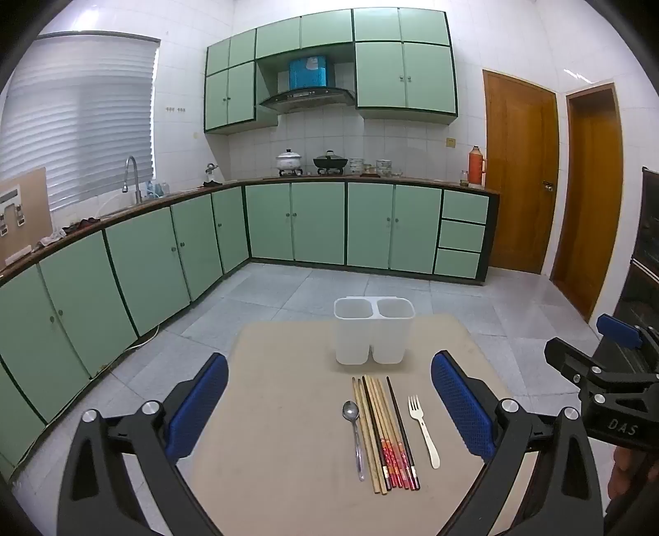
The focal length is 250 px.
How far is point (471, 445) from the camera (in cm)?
6.7
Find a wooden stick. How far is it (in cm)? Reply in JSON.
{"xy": [355, 388], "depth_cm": 44.1}
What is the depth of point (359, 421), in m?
0.38
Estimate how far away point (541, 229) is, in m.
1.90
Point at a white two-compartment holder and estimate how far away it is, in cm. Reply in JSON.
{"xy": [378, 323], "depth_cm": 44.7}
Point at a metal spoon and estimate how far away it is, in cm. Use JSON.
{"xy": [351, 410], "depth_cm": 39.3}
